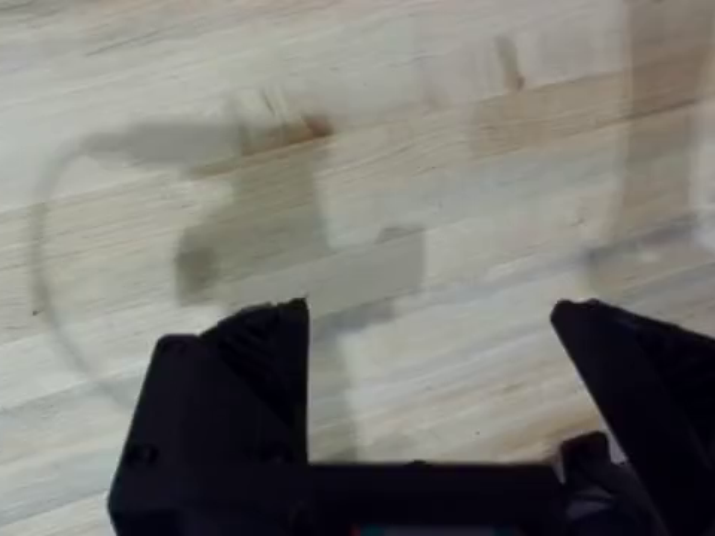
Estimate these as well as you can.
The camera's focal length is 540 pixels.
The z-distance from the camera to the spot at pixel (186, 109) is 15 in.
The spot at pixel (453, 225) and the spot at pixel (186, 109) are 9 in apart.
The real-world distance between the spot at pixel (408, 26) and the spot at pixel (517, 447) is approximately 15 in.
